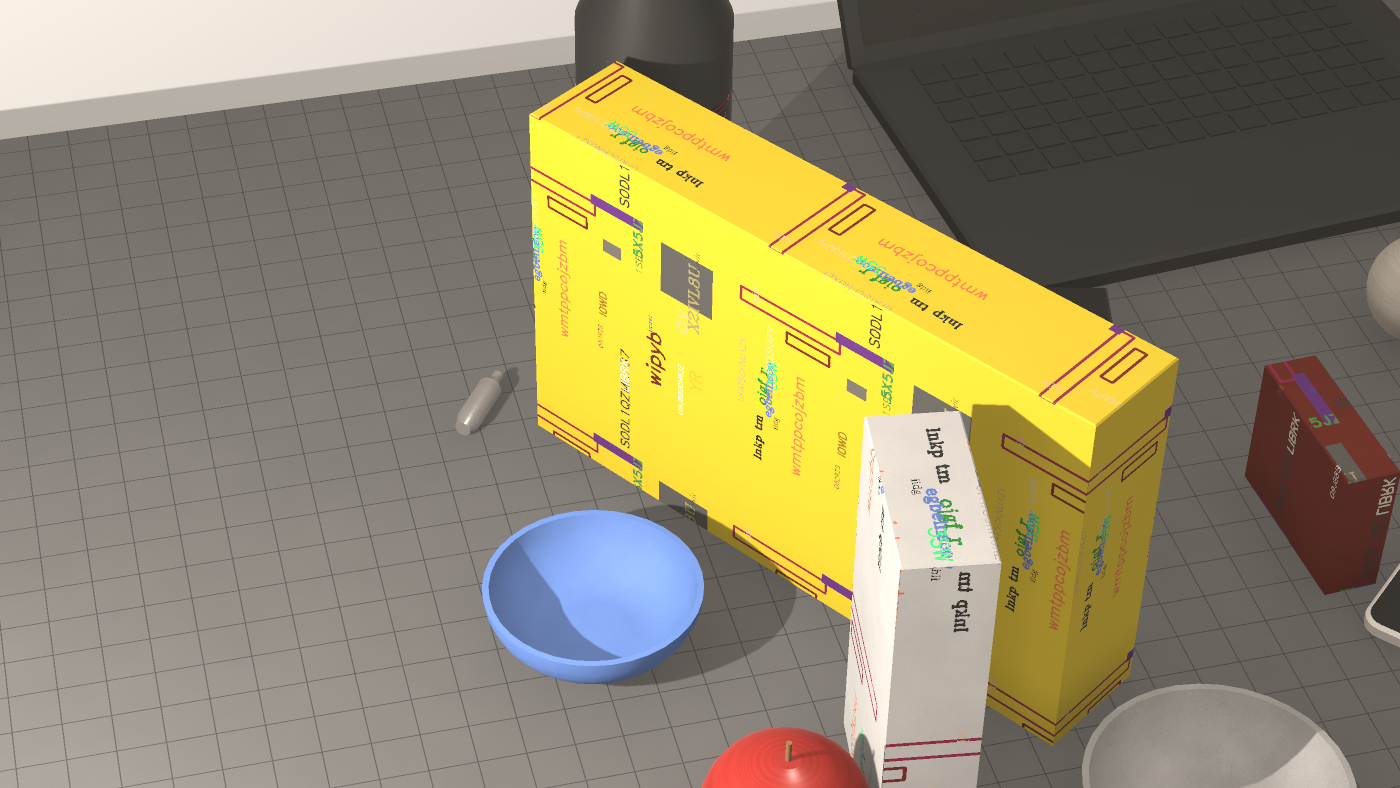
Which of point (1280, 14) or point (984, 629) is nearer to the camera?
point (984, 629)

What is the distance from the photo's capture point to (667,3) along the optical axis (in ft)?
4.524

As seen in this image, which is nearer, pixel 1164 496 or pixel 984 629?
pixel 984 629

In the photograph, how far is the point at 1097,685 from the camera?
1.322m

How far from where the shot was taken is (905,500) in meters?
1.166

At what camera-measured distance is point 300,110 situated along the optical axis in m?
1.671

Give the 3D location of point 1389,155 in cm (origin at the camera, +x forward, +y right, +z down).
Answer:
(163.3, 37.9, -13.1)

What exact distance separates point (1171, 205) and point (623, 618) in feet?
1.384

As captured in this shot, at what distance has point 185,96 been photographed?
178.8 cm

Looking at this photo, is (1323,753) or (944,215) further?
(944,215)

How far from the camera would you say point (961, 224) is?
1581mm

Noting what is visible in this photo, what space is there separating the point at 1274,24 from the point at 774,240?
560 millimetres

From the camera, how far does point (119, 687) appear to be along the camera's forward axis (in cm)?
133.4

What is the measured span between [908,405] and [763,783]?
175 mm

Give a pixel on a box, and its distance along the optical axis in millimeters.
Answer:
[1321, 474], 1367 millimeters

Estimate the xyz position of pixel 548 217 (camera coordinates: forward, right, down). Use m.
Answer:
(1.378, -0.070, -0.082)

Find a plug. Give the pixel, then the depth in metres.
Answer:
(479, 404), 1.466 metres

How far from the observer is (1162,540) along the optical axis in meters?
1.416

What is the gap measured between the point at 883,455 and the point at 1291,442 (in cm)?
28.9
